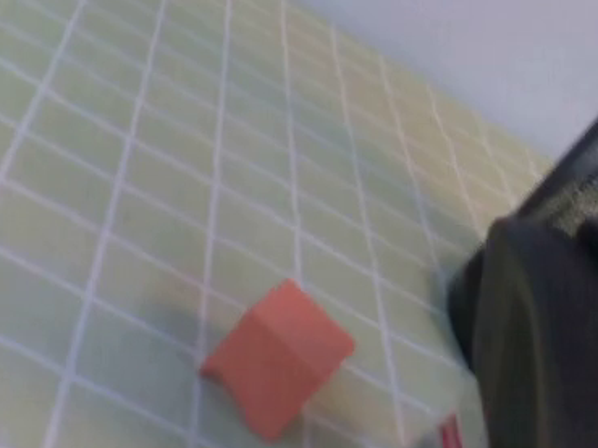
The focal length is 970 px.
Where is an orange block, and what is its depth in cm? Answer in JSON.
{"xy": [277, 356], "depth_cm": 34.6}
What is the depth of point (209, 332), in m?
0.39
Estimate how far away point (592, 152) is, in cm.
47.4
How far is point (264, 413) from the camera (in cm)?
35.1
